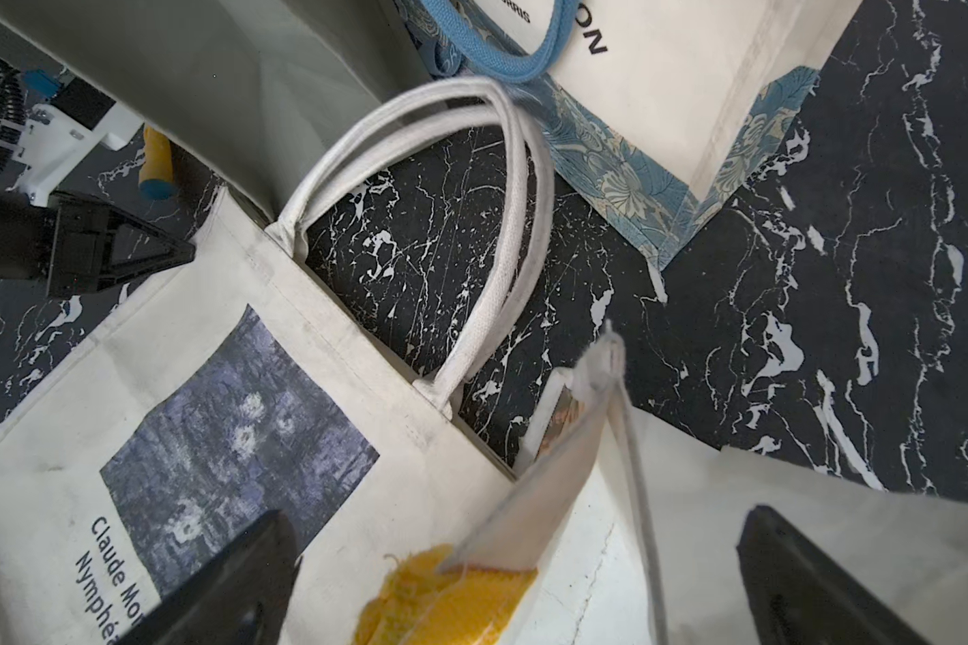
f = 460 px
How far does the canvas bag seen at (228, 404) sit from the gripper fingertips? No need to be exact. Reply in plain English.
The Euclidean distance from the gripper fingertips to the canvas bag seen at (228, 404) is 344 millimeters.
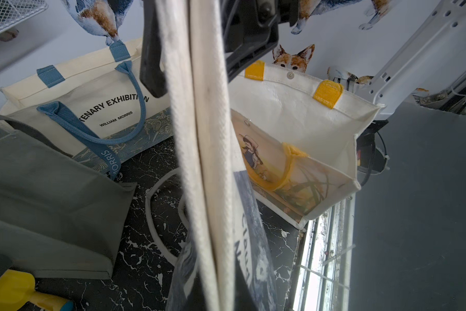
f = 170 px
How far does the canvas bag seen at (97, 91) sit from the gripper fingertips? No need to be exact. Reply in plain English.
The Euclidean distance from the gripper fingertips to the canvas bag seen at (97, 91) is 421 millimeters.
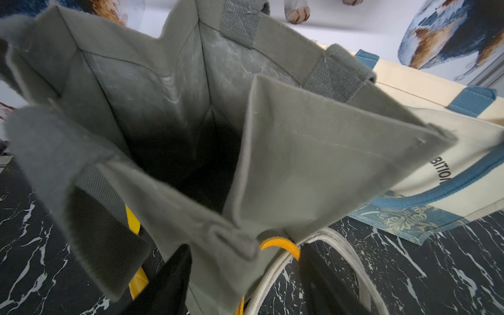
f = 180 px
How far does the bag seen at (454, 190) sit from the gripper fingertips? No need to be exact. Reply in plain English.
The Euclidean distance from the gripper fingertips to the bag seen at (454, 190) is 315 millimeters.
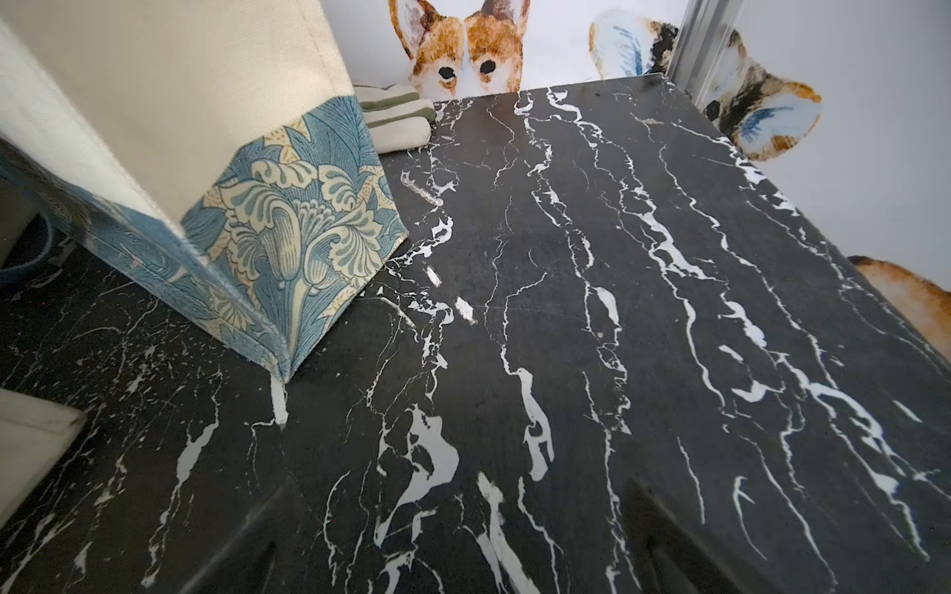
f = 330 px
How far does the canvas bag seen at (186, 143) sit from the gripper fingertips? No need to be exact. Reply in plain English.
The Euclidean distance from the gripper fingertips to the canvas bag seen at (186, 143) is 146 millimeters.
